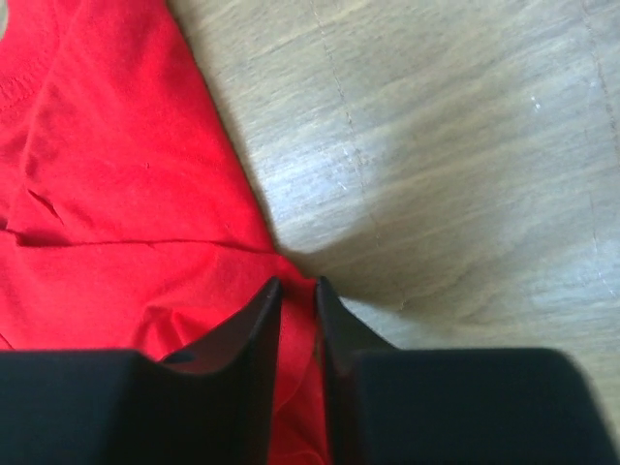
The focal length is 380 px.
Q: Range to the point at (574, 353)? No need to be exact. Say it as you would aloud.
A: Thirteen centimetres
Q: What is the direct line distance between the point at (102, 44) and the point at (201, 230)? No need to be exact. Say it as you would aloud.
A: Seven centimetres
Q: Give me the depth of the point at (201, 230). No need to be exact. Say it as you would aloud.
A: Sixteen centimetres
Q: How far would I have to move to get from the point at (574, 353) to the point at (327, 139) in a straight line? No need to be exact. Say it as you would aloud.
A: Eleven centimetres
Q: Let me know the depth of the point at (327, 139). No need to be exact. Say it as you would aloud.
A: Thirteen centimetres
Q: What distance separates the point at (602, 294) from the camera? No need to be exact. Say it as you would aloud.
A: Twelve centimetres
